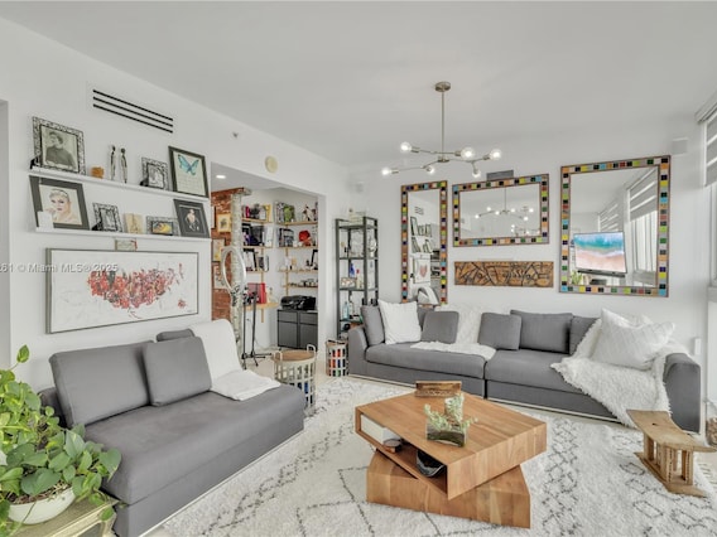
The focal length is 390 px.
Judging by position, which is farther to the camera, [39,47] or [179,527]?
[39,47]

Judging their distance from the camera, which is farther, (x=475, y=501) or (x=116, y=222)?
(x=116, y=222)

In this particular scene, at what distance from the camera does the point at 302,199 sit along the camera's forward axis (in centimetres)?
602

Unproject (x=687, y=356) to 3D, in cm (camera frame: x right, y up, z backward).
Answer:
(251, -67, -299)

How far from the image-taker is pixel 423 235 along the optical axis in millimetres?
5064

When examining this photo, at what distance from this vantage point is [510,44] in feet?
8.29

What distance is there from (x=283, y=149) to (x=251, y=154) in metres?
0.52

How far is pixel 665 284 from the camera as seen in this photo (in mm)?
3792

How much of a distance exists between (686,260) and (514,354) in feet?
6.08

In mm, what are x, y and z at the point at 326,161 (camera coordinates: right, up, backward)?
(-421, 1400, -5166)

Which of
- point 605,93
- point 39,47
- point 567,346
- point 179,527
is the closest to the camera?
point 179,527

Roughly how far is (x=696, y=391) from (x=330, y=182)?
13.8 ft

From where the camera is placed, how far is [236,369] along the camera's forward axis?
3142 mm

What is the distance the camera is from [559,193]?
4.27m

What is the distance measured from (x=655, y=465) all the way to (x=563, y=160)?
3.05 m

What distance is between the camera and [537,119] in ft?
12.5

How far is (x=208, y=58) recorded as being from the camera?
8.93ft

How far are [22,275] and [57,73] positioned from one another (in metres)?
1.31

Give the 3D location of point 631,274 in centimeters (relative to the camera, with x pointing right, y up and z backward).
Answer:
(275, -6, -394)

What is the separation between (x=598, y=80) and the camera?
3.01 metres

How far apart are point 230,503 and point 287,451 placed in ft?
1.92

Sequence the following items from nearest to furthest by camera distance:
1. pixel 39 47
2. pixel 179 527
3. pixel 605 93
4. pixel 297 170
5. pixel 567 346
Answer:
pixel 179 527 → pixel 39 47 → pixel 605 93 → pixel 567 346 → pixel 297 170

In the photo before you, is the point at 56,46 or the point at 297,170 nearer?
the point at 56,46
